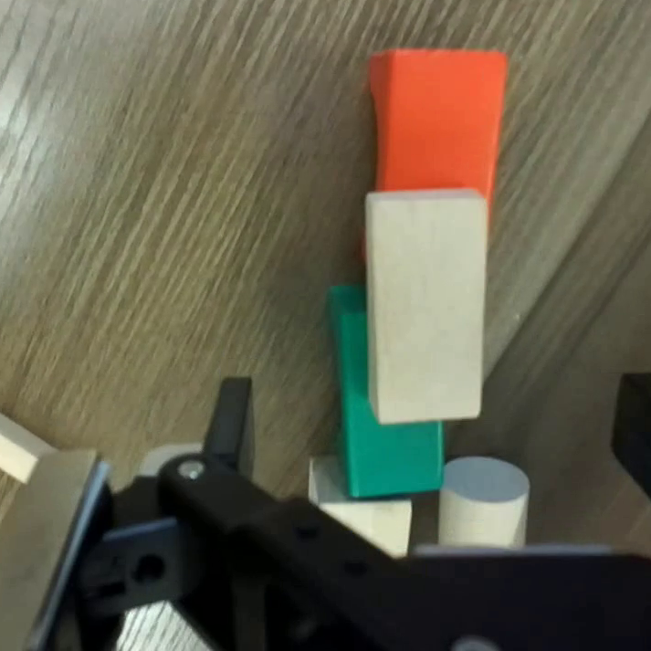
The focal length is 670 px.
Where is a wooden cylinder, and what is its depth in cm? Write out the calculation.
Pixel: (484, 505)
Edges: (439, 499), (528, 505)
Size in pixels = √((528 − 439)² + (505 − 499)²) = 89 px
Actual size ≈ 2.8 cm
Depth = focal length × actual size / size in pixels = 670 × 2.8 / 89 = 21.1 cm
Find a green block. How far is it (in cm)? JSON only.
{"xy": [392, 462], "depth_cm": 20.1}
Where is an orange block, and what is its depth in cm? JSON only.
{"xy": [441, 125], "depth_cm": 16.7}
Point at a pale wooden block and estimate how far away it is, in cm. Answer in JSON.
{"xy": [429, 305], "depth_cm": 17.1}
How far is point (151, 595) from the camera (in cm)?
11.5
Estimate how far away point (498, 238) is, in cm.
21.2
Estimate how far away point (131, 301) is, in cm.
20.6
